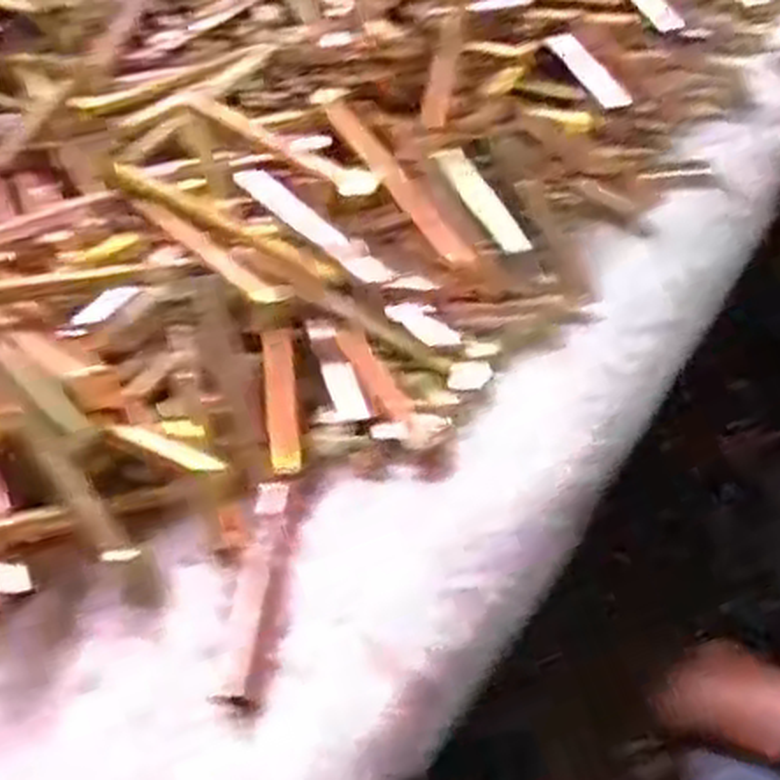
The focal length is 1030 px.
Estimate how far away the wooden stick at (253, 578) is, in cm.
35.8
